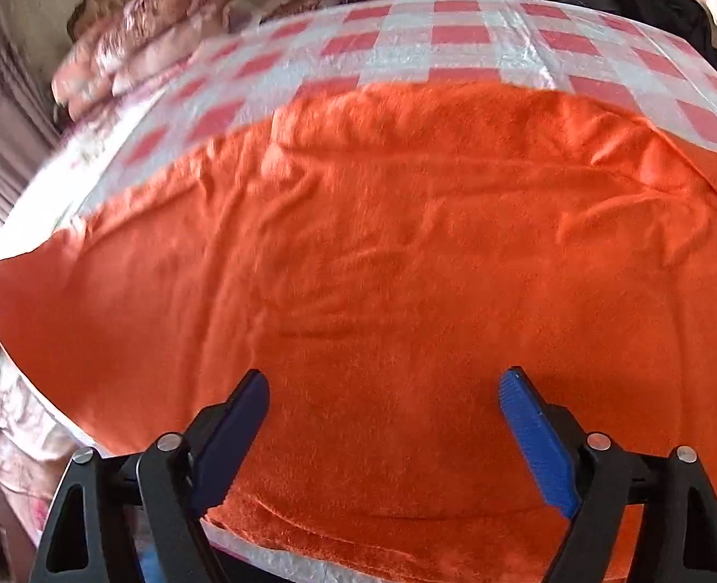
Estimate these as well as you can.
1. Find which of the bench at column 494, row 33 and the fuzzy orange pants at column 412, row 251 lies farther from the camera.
bench
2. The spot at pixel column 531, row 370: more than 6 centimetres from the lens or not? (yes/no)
yes
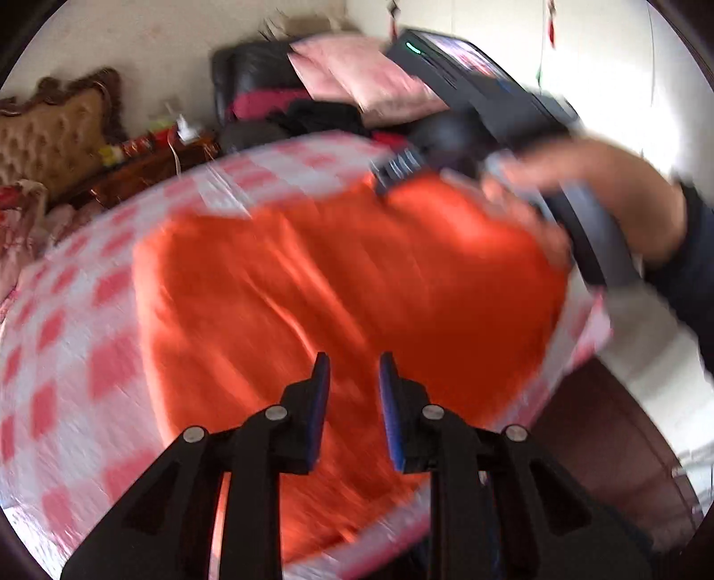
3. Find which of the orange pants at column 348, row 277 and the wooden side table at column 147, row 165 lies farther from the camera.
wooden side table
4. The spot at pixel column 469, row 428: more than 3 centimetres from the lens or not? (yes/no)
yes
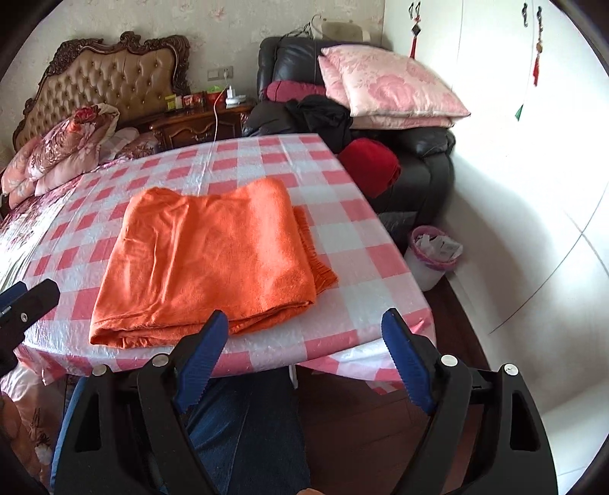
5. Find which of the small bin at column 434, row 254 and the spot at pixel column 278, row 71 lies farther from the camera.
spot at pixel column 278, row 71
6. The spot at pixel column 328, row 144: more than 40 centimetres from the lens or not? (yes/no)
yes
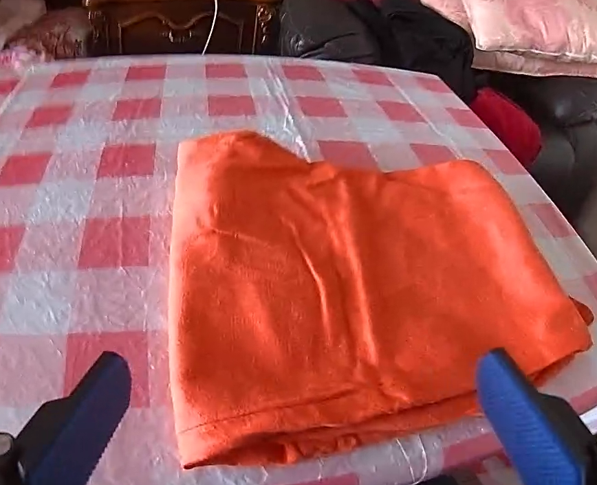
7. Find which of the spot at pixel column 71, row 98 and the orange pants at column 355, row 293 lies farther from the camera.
spot at pixel column 71, row 98
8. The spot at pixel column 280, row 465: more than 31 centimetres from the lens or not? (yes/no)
no
